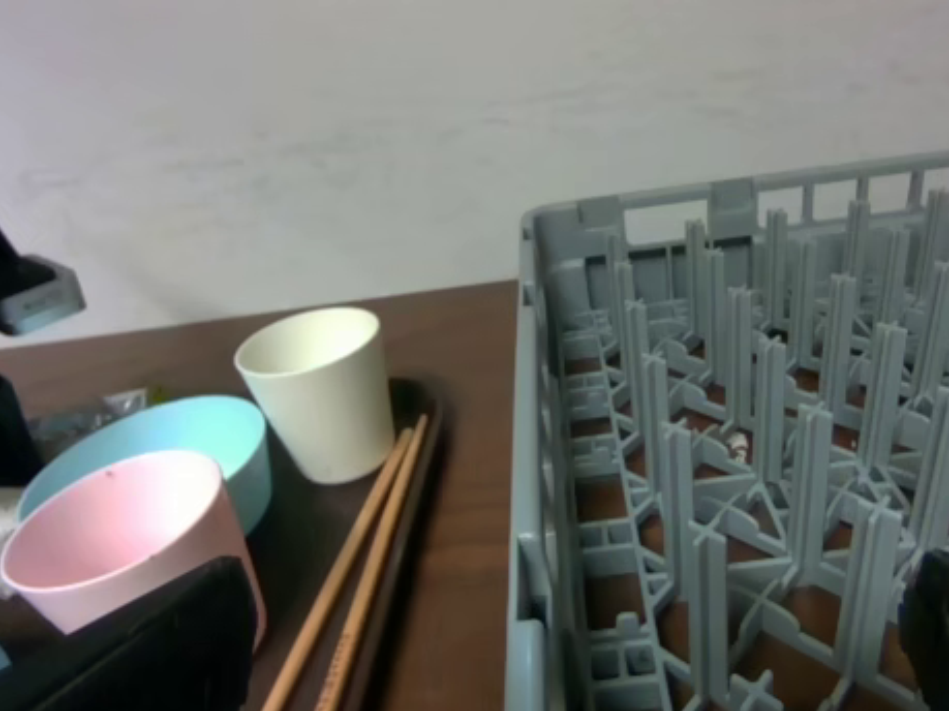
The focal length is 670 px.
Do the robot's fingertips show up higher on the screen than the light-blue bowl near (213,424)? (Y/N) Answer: N
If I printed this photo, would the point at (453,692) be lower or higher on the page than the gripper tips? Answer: lower
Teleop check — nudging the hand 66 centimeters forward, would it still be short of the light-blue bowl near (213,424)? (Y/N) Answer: N
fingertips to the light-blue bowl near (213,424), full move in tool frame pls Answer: left by 0.207 meters; down by 0.119 meters; forward by 0.265 meters
